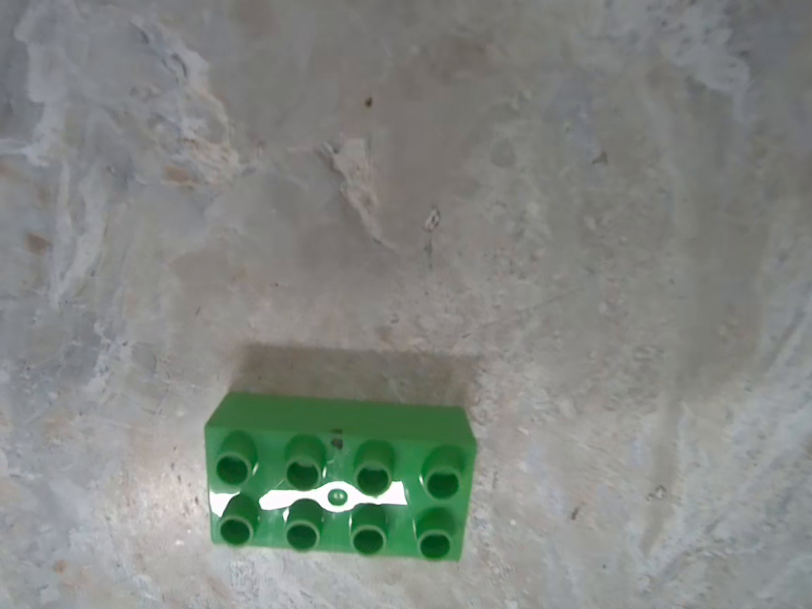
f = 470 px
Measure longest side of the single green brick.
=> 63 millimetres.
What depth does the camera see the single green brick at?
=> 114 millimetres.
